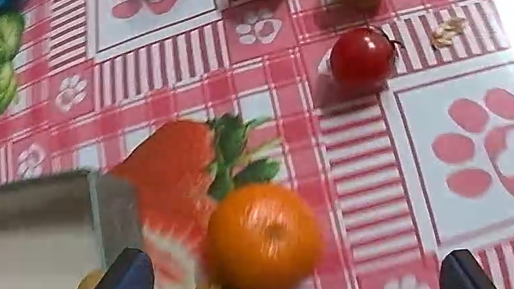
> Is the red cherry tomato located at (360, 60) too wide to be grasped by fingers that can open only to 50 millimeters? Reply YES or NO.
NO
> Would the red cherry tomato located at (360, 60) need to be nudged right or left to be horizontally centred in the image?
left
